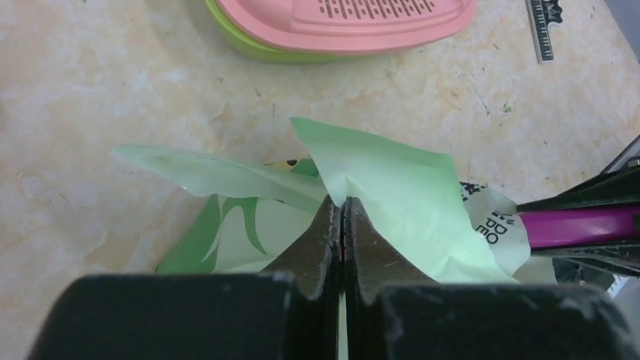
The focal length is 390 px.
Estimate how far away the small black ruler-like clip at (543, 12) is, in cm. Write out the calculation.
Real span: about 4.9 cm
Edge pixels: (529, 16), (562, 9)
Span in the image = sqrt((562 - 529)^2 + (16 - 9)^2) = 34 px
Depth = focal length * real span / span in the image = 390 * 4.9 / 34 = 56.2 cm
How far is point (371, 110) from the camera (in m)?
0.438
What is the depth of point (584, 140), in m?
0.561
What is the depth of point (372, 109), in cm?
43.9
